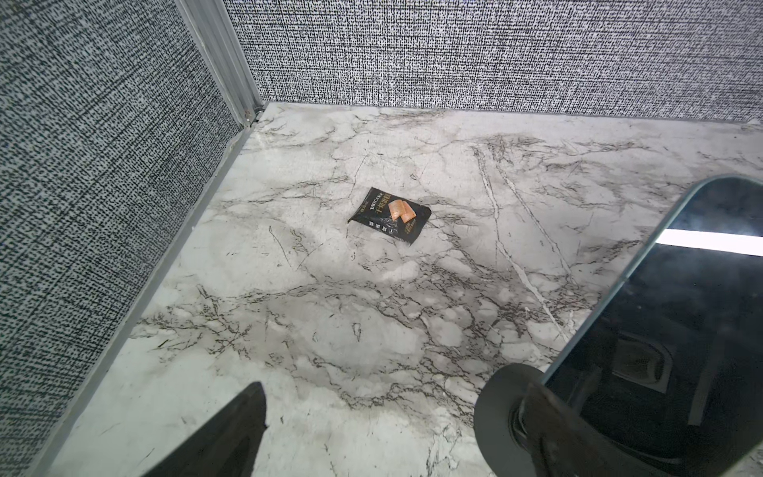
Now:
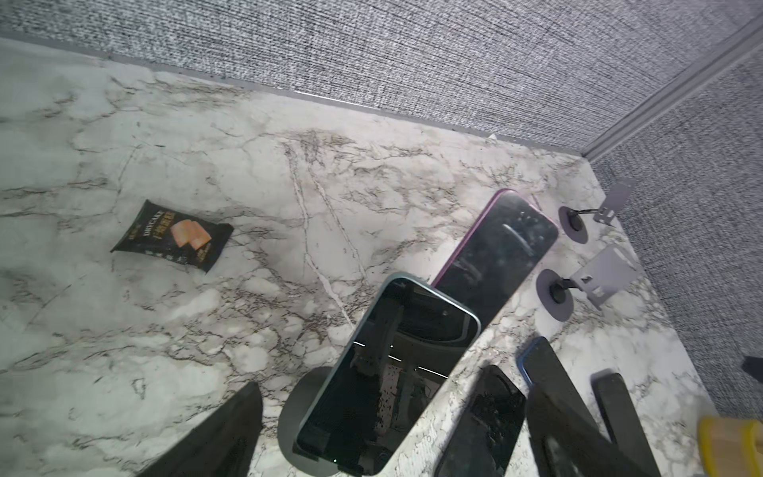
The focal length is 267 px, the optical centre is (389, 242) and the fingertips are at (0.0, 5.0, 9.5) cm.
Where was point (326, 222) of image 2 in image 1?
[517, 213]
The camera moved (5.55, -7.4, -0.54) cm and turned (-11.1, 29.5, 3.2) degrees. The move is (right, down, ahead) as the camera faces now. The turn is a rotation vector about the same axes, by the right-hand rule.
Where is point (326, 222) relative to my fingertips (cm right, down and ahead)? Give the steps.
In image 1: (517, 213)
Lens distortion: small
With the camera's turn undone = (517, 213) rotated by (11.1, -29.5, -3.2) degrees = (369, 160)
Shift in y = 160 − 222 = -62 px
Pixels from centre = 160 − 242 = -82 px
Depth = (focal length × move down − pixels from centre × move ahead) ÷ shift = (267 × (-7.4) − (-82) × (-0.54)) ÷ (-62) = (-1975.8 − 44.28) ÷ (-62) = -2020.08 ÷ (-62) = 32.6 cm
Right of the camera = (x − centre x) × depth ÷ focal length = (326 − 389) × 32.6 ÷ 267 = -7.7 cm
Down from the camera = (y − centre y) × depth ÷ focal length = (222 − 242) × 32.6 ÷ 267 = -2.4 cm
Offset = (right, down, depth) − fingertips = (-7.7, -2.4, 32.6) − (0.0, 5.0, 9.5) = (-7.7, -7.4, 23.1) cm
If I closed now, would that point be between the fingertips? no
